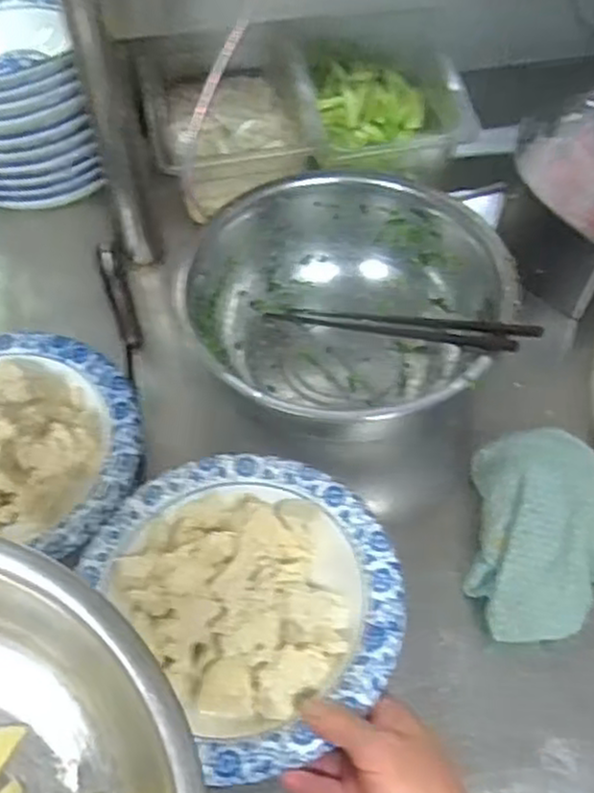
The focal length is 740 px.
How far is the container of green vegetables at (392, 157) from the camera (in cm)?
78.9
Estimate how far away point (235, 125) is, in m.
0.72
